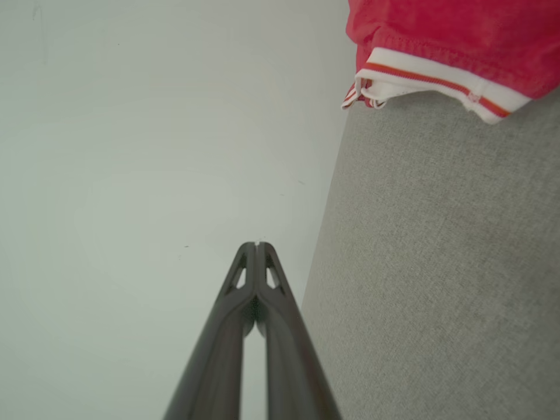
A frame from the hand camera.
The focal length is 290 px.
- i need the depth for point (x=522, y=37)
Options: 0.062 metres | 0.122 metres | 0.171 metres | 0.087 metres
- 0.122 metres
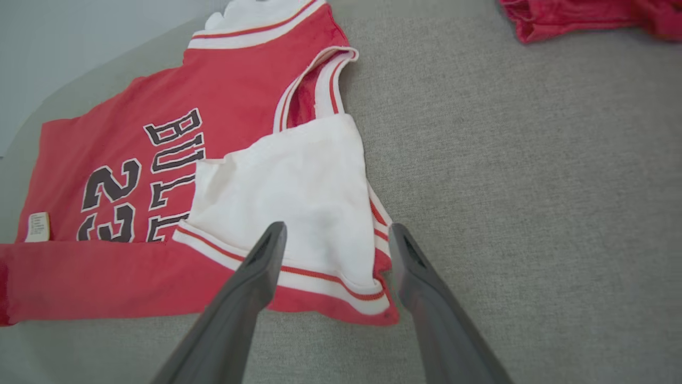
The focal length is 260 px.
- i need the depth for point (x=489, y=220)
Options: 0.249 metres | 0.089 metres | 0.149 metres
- 0.149 metres
